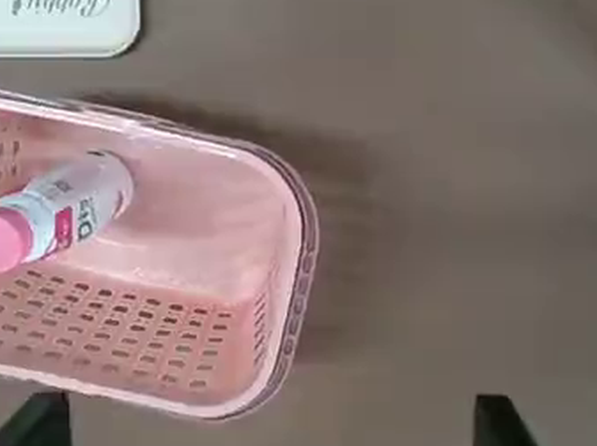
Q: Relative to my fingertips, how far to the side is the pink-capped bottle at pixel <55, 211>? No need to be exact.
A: Left by 17 cm.
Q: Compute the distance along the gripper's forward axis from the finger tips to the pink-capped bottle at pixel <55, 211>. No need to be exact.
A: Roughly 30 cm.
